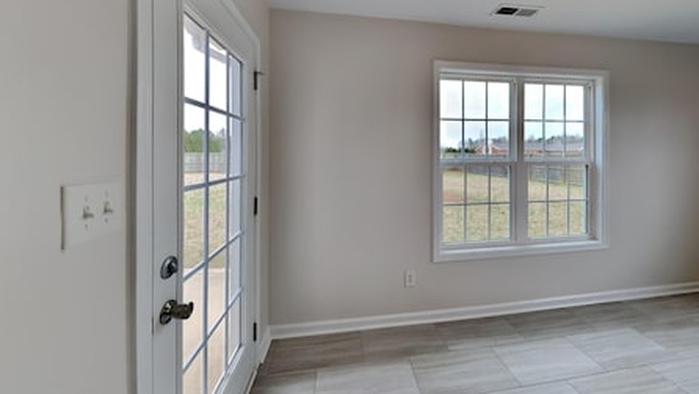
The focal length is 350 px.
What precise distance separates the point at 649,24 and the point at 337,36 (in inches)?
97.3

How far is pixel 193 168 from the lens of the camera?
1.31 meters

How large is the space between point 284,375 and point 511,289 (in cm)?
189

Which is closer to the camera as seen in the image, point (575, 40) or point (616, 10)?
point (616, 10)

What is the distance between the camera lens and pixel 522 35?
2.73 metres

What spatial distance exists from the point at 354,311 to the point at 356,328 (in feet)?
0.40

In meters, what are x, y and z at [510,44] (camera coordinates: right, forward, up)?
(1.35, 2.72, 1.27)

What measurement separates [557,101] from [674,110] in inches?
45.1

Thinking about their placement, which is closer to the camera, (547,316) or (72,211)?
(72,211)

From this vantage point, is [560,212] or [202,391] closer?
[202,391]

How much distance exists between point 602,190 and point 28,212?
11.8 ft

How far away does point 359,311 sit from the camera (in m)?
2.73

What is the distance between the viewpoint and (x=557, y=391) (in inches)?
77.4

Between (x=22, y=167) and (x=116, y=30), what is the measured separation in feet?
1.31

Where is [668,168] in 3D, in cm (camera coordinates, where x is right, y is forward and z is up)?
(294, 299, 26)

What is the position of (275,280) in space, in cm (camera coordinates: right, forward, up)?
(-52, 265, -59)

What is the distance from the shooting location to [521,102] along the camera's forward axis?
2.84 meters

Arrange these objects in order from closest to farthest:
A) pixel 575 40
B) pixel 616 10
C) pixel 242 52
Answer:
pixel 242 52
pixel 616 10
pixel 575 40

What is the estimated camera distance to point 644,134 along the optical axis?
2.92m

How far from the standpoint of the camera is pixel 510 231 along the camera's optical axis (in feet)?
9.64

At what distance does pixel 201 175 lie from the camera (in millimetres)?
1386

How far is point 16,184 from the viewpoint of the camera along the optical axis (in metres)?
0.63

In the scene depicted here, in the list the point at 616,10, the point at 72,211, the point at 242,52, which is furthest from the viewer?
the point at 616,10
